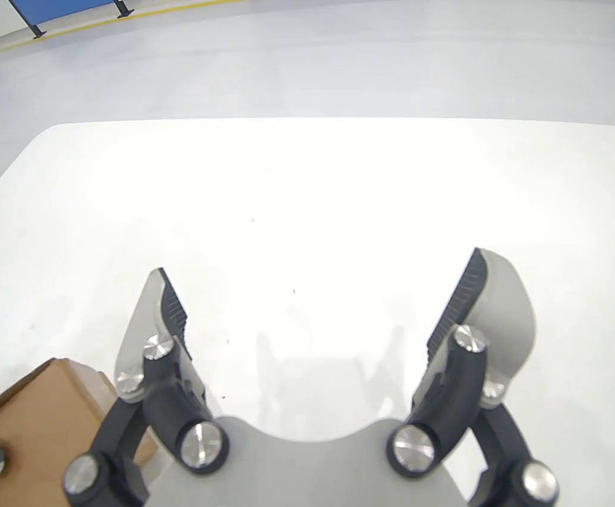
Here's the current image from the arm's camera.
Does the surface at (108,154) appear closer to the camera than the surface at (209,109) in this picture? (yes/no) Yes.
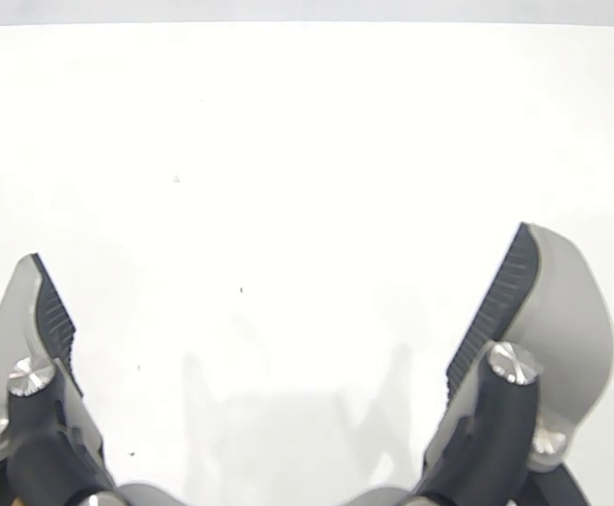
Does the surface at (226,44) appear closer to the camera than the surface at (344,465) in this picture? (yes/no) No.
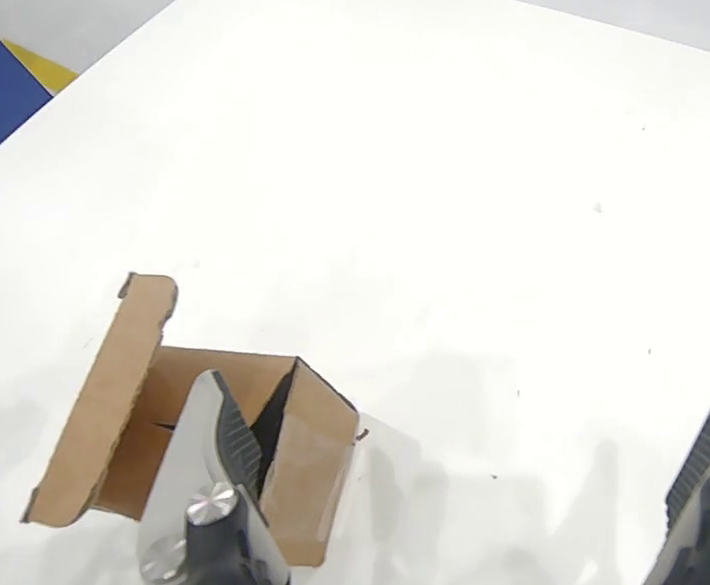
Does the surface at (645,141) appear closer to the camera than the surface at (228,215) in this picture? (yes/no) Yes.
